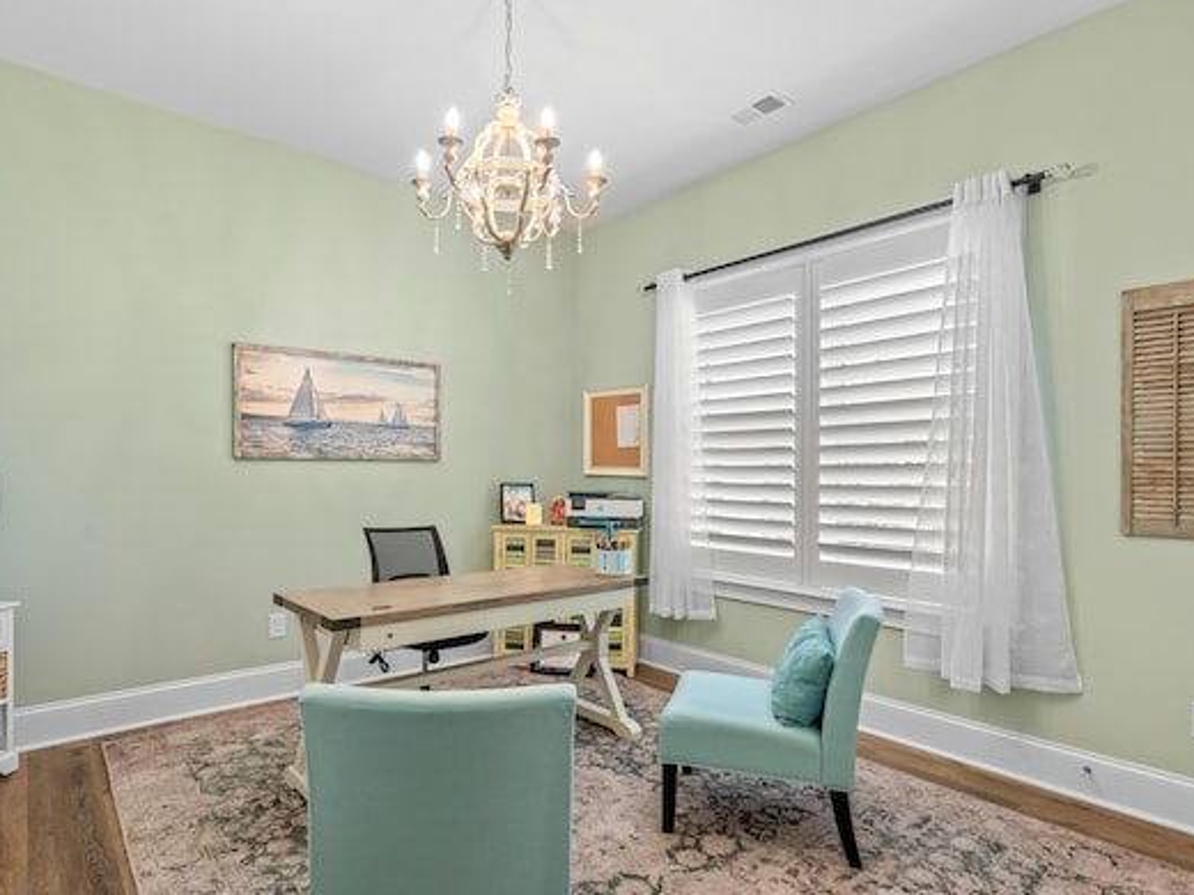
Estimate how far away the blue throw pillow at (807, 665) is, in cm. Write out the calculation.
Edges: (818, 614), (791, 727)
True size ≈ 38.5 cm
Size in the image = √((818 − 791)² + (727 − 614)²) = 116 px
Focal length ≈ 700 px
Depth = focal length × true size ÷ size in the image = 700 × 38.5 ÷ 116 = 232.3 cm
